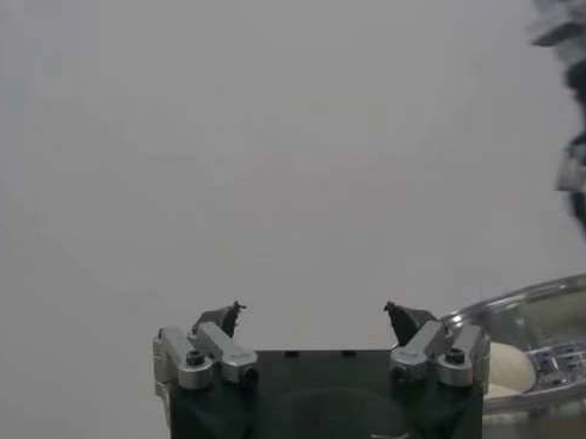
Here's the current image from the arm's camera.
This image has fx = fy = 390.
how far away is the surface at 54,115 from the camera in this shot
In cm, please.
63.7
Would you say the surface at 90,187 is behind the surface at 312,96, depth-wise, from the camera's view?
No.
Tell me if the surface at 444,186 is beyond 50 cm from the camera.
Yes.
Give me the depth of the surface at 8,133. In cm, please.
61.8
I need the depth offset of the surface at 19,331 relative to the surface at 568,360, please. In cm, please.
18.3
